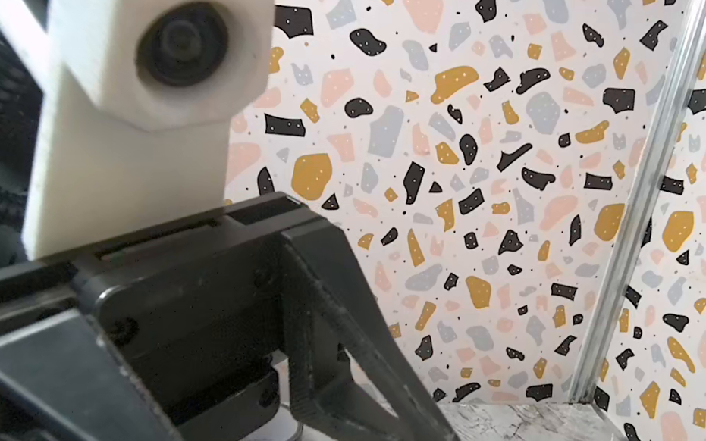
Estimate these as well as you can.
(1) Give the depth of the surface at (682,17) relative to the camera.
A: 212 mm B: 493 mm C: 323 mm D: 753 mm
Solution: D
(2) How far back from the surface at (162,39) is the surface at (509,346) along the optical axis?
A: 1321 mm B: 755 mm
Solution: B
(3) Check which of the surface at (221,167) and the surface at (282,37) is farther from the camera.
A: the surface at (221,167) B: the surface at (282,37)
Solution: B
